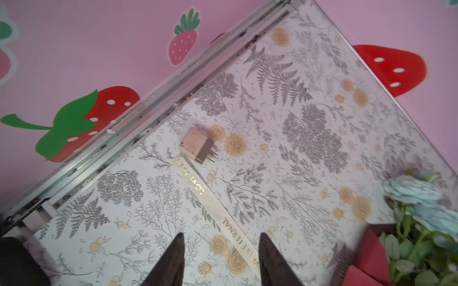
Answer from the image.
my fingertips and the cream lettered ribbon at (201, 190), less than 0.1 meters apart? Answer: no
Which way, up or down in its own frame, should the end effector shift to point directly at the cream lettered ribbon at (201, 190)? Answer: down
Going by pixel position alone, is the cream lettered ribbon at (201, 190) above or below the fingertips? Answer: above
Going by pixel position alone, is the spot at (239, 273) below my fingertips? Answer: yes
